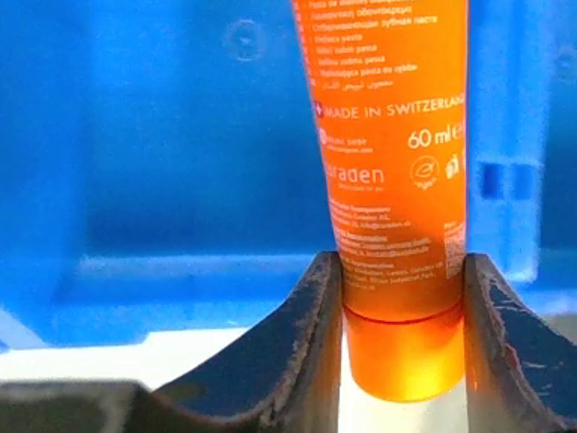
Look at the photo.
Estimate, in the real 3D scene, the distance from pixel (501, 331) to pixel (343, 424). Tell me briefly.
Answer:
Approximately 240mm.
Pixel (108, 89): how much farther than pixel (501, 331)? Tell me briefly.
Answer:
190mm, approximately.
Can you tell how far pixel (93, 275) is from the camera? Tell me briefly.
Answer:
278mm.
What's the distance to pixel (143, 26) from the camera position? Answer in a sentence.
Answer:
The camera is 280mm from pixel (143, 26).
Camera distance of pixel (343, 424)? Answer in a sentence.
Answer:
That's 318mm.
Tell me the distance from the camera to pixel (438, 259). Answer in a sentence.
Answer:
It's roughly 133mm from the lens.
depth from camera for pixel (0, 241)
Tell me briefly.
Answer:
196mm or so.
